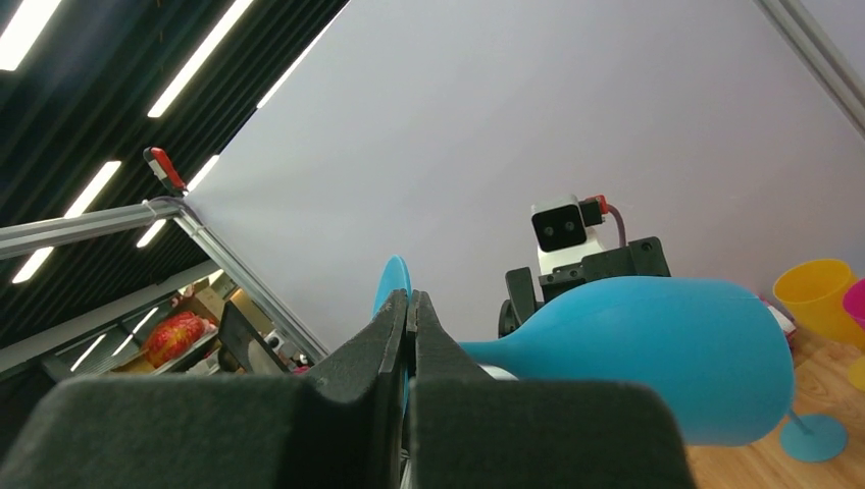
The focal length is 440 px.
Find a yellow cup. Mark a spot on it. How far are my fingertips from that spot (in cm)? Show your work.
Where the fingertips would meet: at (411, 299), depth ≈ 14.9 cm
Yellow cup: at (812, 285), depth ≈ 56.7 cm
Forward = object depth − fingertip depth = 56.7 − 14.9 = 41.8 cm
Right of the fingertips ≈ 50.7 cm
Down from the fingertips ≈ 3.8 cm
Total distance = √(forward² + right² + down²) = √(41.8² + 50.7² + 3.8²) = 65.8 cm
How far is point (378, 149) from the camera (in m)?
0.827
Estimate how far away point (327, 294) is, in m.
0.914
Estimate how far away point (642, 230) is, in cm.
79.4
